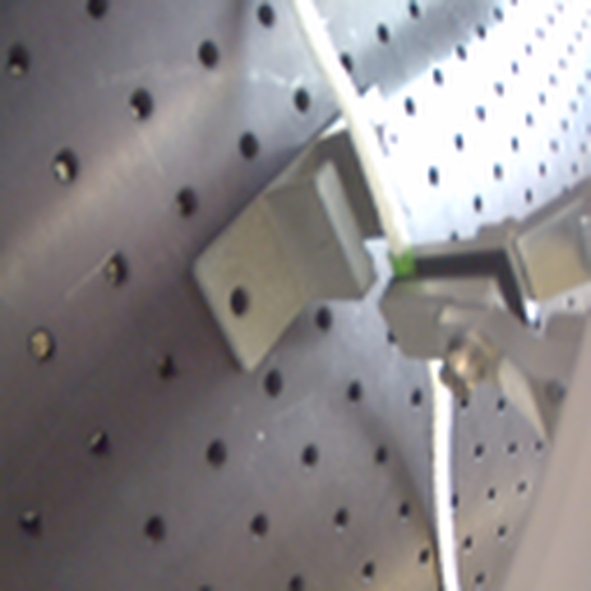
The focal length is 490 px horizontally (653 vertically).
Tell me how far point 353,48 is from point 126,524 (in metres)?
0.147

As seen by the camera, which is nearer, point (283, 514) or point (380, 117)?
point (283, 514)

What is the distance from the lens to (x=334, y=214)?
0.132 metres

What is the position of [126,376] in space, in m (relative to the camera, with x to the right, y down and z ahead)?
(-0.047, 0.016, 0.127)

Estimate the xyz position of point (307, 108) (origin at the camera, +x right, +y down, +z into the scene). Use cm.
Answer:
(0.2, -5.0, 16.4)

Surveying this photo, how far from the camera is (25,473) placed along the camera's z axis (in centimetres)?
11.0

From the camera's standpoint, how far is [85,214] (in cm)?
12.0

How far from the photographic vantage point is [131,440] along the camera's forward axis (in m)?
0.128

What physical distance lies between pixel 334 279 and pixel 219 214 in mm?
37

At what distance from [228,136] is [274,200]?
0.068ft

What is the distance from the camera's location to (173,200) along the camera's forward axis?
13.5 cm

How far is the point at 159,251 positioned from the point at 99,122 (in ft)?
0.106

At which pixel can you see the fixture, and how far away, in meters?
(283, 251), 0.154 meters

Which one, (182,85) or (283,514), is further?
(283,514)

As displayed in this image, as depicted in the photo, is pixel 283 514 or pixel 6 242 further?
pixel 283 514

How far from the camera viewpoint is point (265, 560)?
15.5 centimetres

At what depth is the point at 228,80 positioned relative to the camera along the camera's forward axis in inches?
5.68

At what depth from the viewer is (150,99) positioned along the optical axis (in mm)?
130
